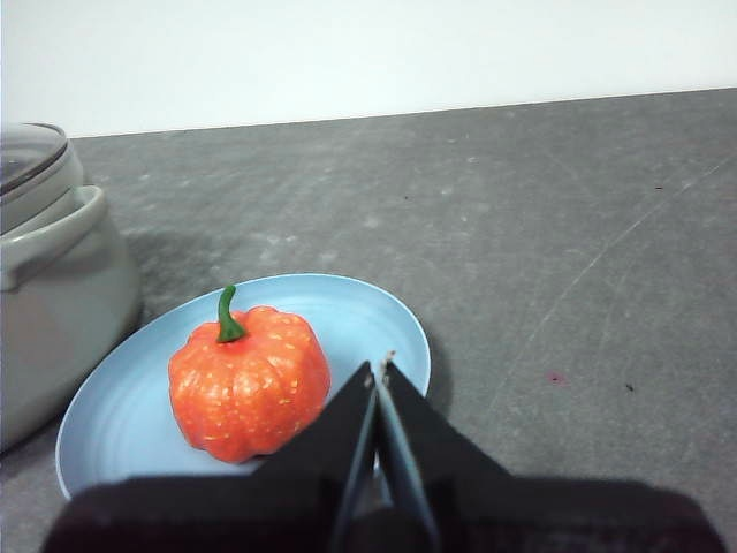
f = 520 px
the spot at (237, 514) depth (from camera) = 2.1 in
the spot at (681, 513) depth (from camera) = 2.1 in
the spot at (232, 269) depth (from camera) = 17.3 in
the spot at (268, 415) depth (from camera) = 9.4 in
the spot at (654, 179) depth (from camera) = 18.3 in
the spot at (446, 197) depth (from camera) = 19.6 in
